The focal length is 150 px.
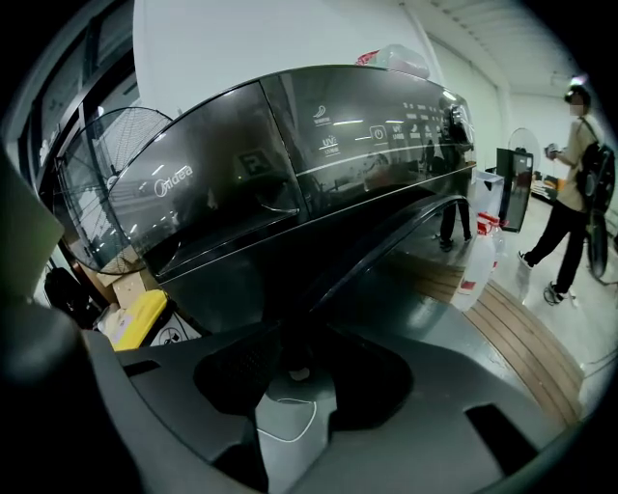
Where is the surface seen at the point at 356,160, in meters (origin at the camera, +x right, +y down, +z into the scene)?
(0.045, -0.081, 0.114)

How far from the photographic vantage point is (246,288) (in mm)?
158

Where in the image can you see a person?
[575, 194]

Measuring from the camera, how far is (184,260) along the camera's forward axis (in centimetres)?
13.0

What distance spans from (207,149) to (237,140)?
0.026 m

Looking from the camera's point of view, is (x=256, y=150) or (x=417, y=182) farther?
(x=417, y=182)

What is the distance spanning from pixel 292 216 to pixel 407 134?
0.150 meters

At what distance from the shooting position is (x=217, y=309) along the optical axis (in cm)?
16.9

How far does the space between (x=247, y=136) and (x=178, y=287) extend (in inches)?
7.16

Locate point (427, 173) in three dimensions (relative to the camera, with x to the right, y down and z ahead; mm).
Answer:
(147, -95, 134)

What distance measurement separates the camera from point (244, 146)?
9.5 cm

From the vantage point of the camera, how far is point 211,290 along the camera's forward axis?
0.153 m

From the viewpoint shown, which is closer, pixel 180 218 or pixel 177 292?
pixel 180 218

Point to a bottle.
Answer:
(483, 265)

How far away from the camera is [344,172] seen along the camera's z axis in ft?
0.386

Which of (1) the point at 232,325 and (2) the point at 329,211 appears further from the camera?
(1) the point at 232,325

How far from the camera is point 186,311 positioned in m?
0.164

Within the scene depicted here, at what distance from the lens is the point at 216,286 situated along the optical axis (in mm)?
150

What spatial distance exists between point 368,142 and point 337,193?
5.7 cm
